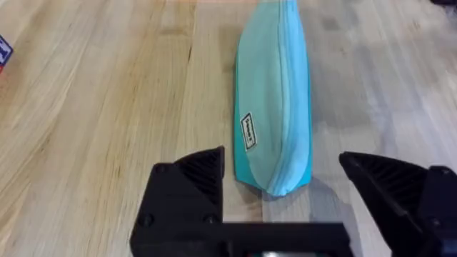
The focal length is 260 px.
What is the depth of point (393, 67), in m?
0.35
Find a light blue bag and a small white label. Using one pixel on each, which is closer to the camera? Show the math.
Light blue bag: at (272, 135), depth ≈ 20.2 cm
Small white label: at (250, 136), depth ≈ 23.0 cm
Comparison: 20.2 < 23.0
Closer: light blue bag
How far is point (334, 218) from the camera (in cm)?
25.4
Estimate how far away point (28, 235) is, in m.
0.23
